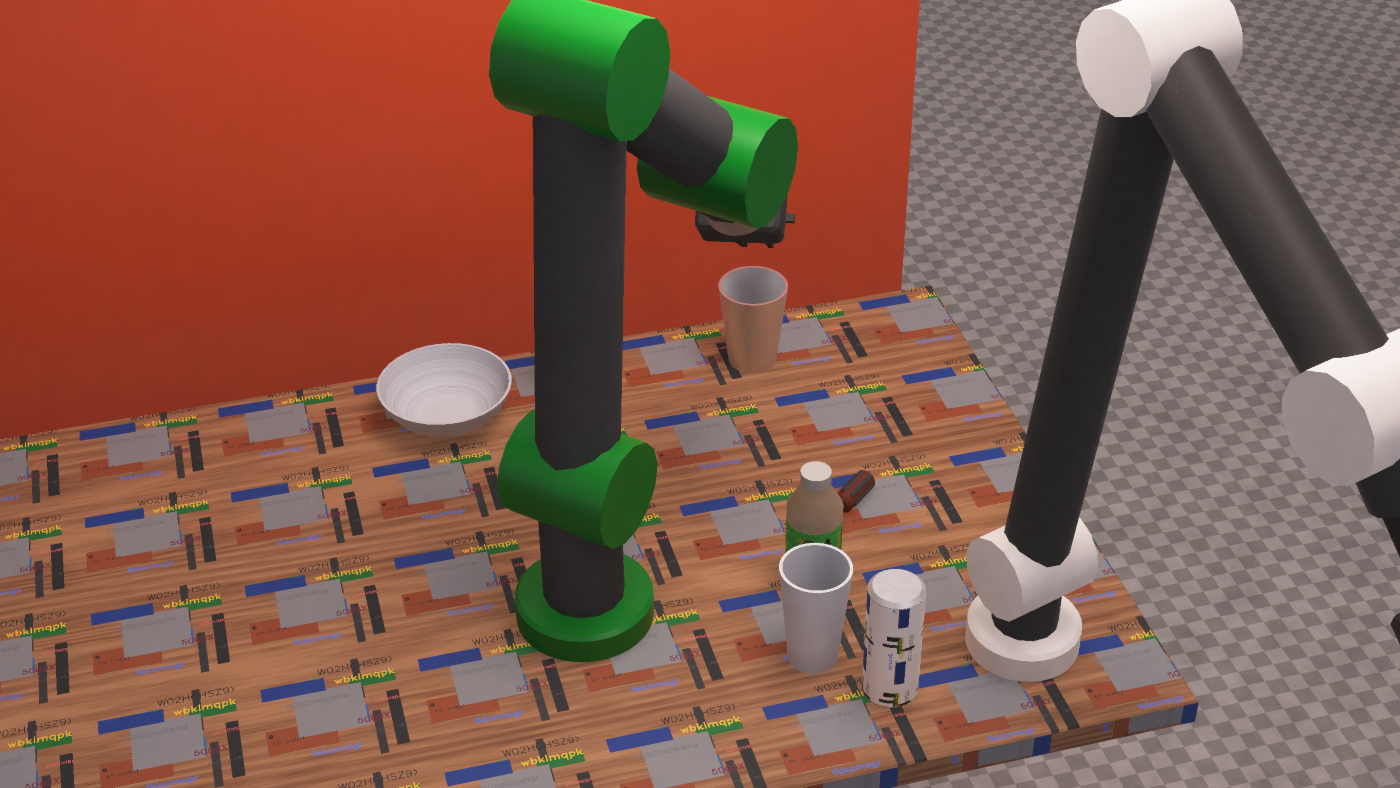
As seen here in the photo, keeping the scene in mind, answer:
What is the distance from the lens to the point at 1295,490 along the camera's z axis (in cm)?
342.4

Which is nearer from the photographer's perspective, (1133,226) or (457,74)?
(1133,226)

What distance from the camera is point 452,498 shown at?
7.205 feet

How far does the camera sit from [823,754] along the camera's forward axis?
1907mm

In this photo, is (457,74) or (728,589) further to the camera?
(457,74)

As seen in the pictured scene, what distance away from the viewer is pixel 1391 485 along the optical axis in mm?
1410

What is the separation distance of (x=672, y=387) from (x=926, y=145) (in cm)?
208.0

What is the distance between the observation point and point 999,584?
1.93 meters

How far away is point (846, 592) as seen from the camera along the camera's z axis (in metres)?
1.93

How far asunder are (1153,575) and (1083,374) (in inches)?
62.74

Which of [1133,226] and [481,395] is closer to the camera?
[1133,226]

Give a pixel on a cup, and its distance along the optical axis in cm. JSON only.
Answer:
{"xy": [752, 316], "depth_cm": 230.7}

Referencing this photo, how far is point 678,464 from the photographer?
2.24m

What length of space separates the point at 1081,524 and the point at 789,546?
0.952 feet

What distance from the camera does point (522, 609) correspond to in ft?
6.60

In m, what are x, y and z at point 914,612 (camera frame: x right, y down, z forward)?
(0.193, 0.197, 1.879)

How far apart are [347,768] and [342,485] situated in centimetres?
40.4

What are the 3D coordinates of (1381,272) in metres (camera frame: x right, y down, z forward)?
(1.282, -0.229, 3.925)
